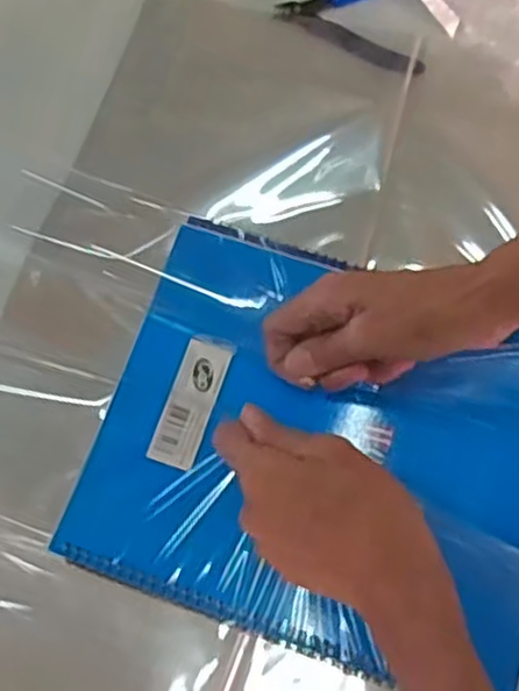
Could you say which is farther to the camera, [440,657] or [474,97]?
[474,97]

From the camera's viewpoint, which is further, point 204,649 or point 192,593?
point 204,649

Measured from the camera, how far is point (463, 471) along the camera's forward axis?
1.499ft

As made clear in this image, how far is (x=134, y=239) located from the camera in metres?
0.548

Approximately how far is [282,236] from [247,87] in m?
0.124

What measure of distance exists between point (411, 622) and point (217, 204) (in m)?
0.323

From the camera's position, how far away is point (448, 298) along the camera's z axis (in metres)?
0.376

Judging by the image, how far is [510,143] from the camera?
21.61 inches

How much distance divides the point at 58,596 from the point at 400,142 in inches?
14.59

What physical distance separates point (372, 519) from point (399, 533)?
0.042ft

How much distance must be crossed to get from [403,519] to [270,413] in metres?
0.106

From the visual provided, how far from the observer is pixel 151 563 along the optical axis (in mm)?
434

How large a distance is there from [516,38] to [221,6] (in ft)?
0.729

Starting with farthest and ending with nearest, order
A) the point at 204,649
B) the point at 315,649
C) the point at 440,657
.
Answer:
the point at 204,649 → the point at 315,649 → the point at 440,657

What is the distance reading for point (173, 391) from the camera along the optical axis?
460 mm

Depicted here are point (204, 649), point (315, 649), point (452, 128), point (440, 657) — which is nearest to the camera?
point (440, 657)

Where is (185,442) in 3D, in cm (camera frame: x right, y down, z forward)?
(-4.1, 5.4, 45.4)

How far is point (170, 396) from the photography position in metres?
0.459

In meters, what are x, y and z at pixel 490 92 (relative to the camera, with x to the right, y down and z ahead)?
(0.167, -0.182, 0.551)

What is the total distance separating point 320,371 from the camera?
42.8cm

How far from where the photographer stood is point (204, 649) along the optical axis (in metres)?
0.479

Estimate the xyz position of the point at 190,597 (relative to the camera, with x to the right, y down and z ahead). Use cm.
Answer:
(-3.6, 12.9, 42.8)
